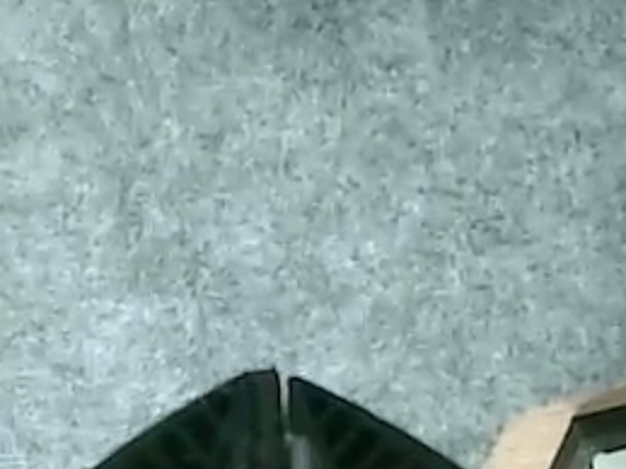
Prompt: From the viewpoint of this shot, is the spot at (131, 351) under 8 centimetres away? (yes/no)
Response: No.

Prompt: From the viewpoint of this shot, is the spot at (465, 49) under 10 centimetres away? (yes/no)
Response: No.

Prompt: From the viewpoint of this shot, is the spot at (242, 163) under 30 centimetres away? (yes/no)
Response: Yes.

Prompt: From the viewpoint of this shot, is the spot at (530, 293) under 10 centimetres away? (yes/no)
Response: No.

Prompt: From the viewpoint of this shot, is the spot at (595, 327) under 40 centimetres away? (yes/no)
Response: Yes.

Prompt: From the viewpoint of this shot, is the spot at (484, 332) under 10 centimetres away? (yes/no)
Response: No.

